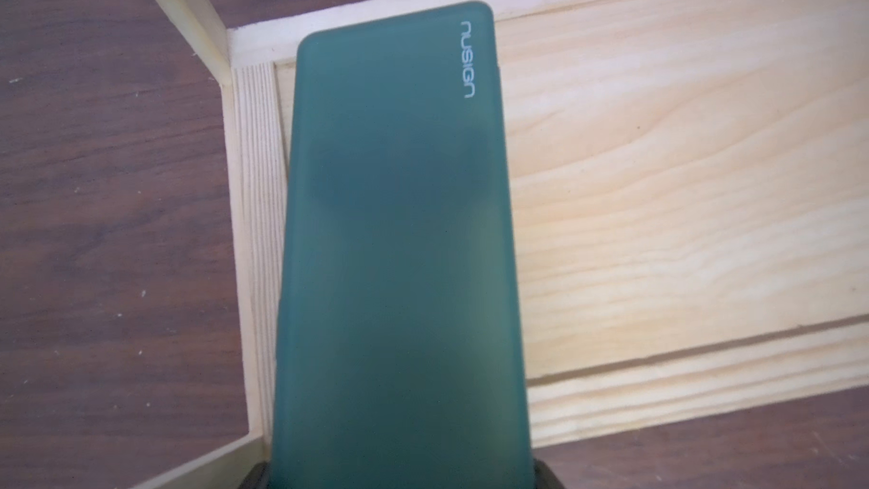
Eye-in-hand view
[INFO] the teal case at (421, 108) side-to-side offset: right 0.4 centimeters
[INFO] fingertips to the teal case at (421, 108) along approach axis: 5.3 centimeters
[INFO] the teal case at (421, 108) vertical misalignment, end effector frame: up 8.7 centimeters
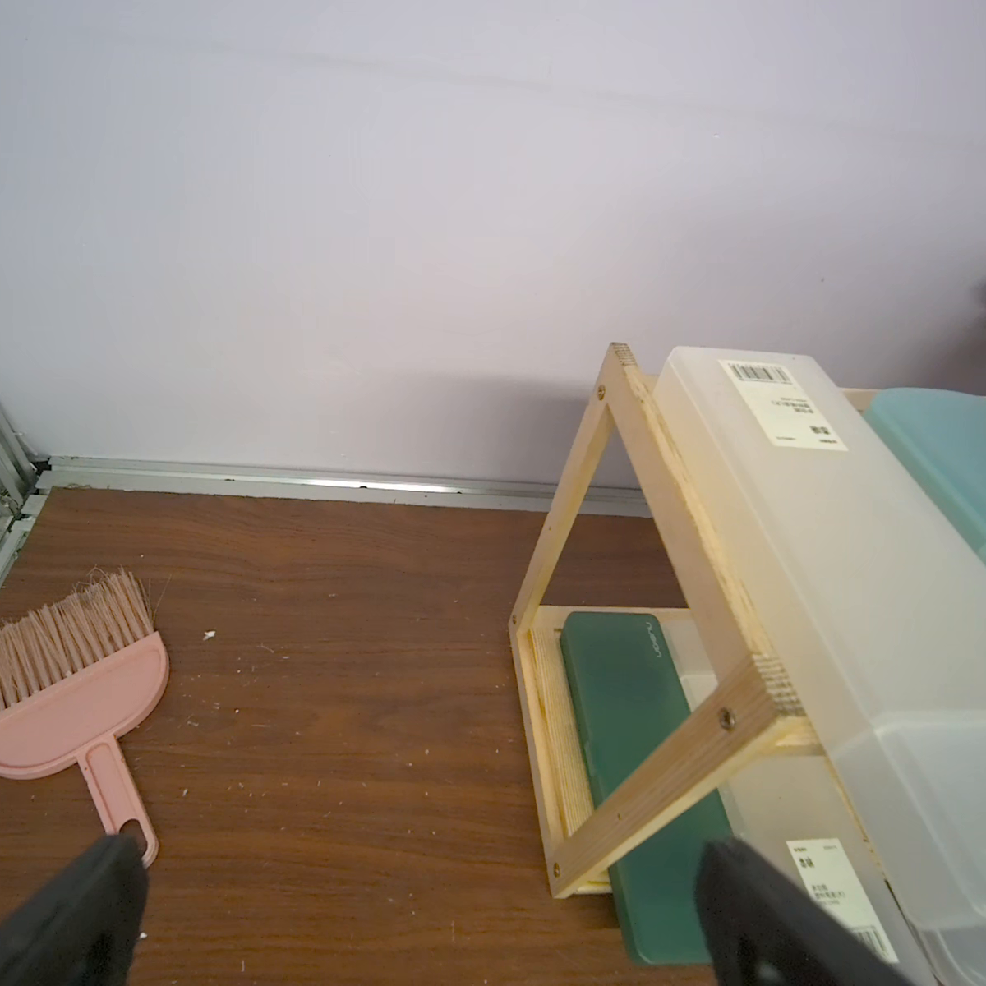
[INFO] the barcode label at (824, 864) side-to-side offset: right 22.4 centimeters
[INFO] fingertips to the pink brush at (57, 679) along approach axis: 22.5 centimeters
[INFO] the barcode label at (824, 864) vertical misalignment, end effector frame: down 20.8 centimeters
